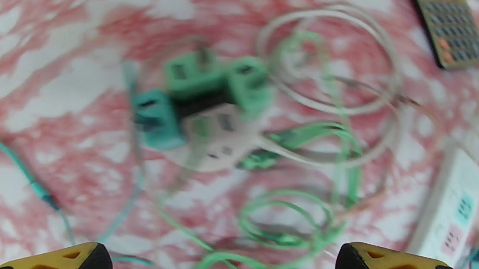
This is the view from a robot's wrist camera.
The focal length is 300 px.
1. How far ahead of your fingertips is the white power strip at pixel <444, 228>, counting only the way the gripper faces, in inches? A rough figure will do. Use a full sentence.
Along where the gripper points, the separation between its tips and the white power strip at pixel <444, 228> is 3 inches.
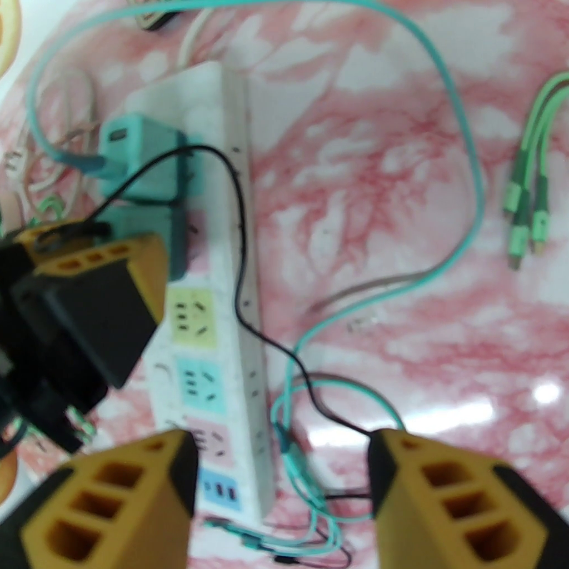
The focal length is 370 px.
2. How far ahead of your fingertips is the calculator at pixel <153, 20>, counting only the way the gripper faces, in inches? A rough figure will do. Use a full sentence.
Along where the gripper points, the separation between its tips and the calculator at pixel <153, 20> is 9 inches.
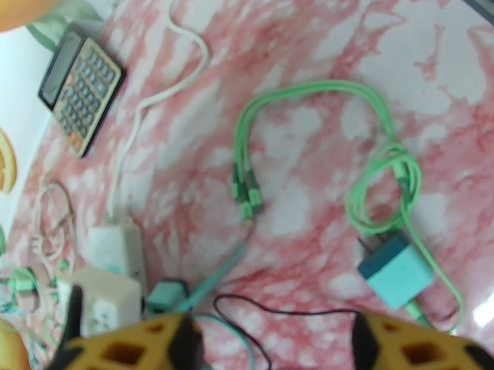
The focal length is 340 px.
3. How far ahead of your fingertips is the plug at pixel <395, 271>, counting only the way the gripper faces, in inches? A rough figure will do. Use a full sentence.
Along where the gripper points, the separation between its tips and the plug at pixel <395, 271> is 4 inches.
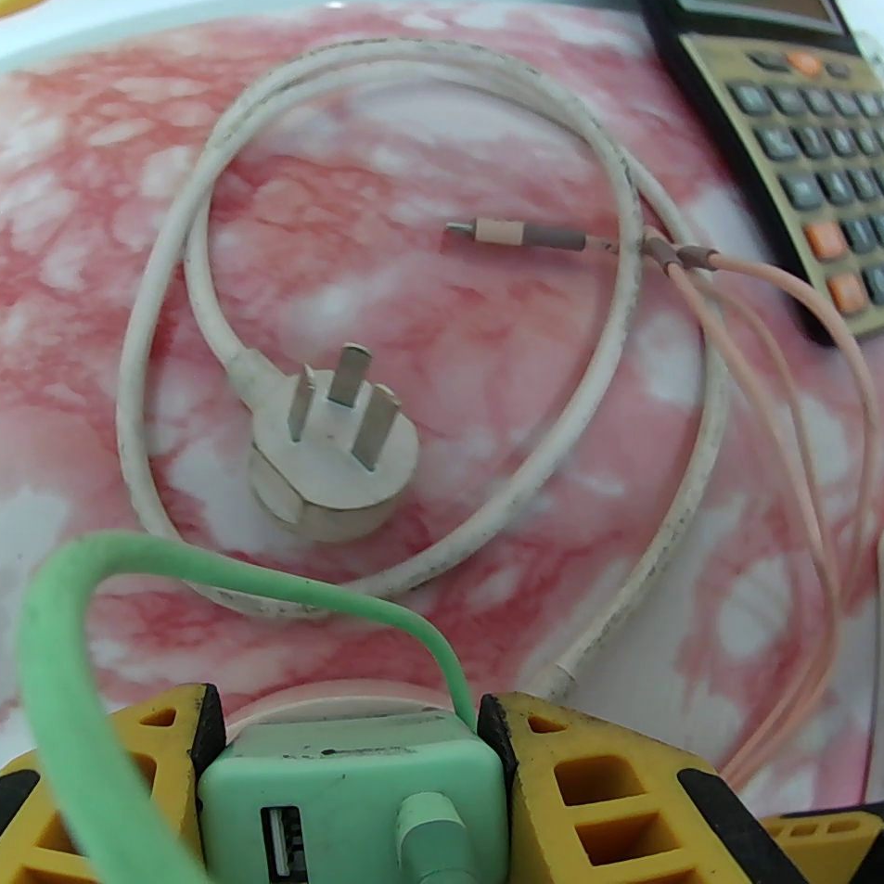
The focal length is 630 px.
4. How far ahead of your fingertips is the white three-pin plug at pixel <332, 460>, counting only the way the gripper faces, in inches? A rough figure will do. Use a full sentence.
Along where the gripper points, the separation between its tips and the white three-pin plug at pixel <332, 460> is 2 inches.
